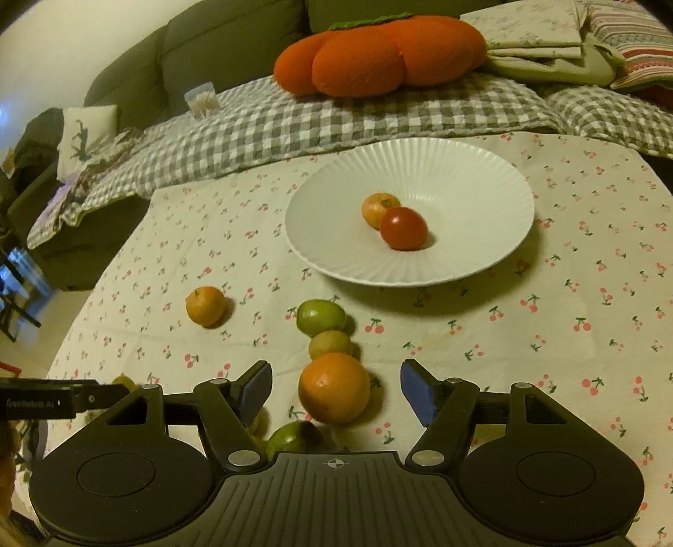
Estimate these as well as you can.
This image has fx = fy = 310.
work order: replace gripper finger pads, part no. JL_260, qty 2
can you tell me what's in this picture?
a black gripper is over a cherry-print tablecloth with several round fruits and a white plate on it, and there's a green sofa with a checkered cover and an orange pumpkin-shaped cushion behind.
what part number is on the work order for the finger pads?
the part number is JL_260.
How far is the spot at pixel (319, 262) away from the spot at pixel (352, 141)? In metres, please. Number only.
0.252
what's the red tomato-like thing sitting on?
the white plate
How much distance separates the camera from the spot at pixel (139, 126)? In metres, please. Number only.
0.920
